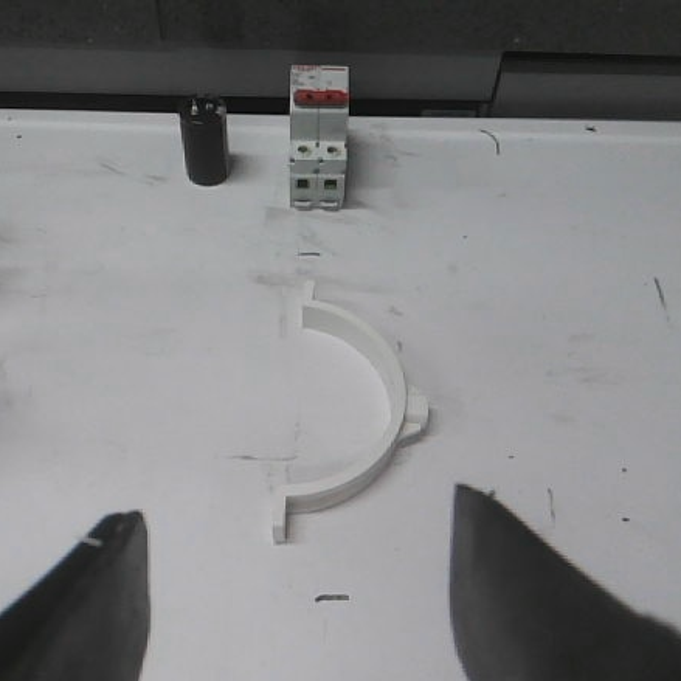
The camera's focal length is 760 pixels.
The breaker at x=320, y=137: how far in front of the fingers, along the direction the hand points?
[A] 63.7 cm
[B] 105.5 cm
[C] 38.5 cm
[C] 38.5 cm
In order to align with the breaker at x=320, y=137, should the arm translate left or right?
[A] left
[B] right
[B] right
